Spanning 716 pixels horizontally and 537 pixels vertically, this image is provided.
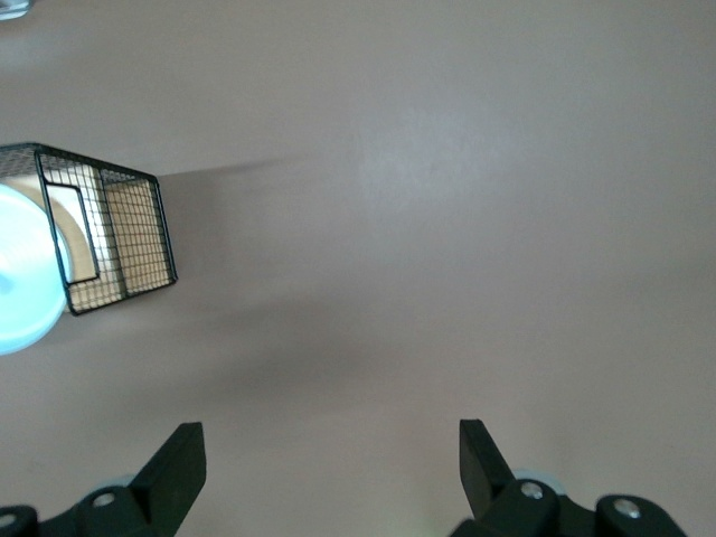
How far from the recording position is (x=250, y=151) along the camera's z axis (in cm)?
62.1

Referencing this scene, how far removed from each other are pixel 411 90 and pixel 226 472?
25.34 inches

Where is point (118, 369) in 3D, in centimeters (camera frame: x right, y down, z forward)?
(-36.9, 15.1, 65.4)

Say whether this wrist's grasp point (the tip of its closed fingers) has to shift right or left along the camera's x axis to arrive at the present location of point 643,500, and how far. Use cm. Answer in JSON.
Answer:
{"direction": "right", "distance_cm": 7.4}

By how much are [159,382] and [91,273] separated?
0.812 ft

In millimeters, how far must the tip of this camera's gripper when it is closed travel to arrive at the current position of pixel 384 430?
546

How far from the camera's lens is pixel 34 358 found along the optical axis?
0.65m

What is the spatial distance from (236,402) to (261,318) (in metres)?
0.14

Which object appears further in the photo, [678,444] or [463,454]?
[678,444]

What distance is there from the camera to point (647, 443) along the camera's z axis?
0.69 m

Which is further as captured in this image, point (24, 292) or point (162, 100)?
point (162, 100)

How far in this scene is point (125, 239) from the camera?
0.51 m

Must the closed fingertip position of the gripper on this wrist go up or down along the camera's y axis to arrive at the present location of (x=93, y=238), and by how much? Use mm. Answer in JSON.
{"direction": "up", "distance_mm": 93}

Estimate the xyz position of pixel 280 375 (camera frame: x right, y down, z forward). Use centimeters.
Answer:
(-12.3, 16.0, 66.0)

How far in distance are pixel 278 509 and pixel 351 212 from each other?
48.4 cm

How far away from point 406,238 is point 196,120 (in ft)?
1.14

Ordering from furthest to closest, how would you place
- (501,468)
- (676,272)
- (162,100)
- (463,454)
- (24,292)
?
1. (676,272)
2. (162,100)
3. (24,292)
4. (463,454)
5. (501,468)

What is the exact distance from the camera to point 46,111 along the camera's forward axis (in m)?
0.61

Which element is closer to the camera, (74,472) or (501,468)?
(501,468)

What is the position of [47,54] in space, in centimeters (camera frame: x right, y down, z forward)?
(-43.8, -30.2, 60.0)

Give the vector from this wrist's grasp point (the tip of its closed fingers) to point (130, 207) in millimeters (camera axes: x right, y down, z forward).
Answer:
(-275, -138, 370)

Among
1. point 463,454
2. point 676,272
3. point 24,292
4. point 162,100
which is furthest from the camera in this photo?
point 676,272

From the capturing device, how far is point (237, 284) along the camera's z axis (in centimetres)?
64.3

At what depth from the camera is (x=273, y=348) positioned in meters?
0.66

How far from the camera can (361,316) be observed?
2.138 ft

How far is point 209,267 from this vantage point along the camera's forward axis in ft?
2.10

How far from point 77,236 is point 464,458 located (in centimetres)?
48.4
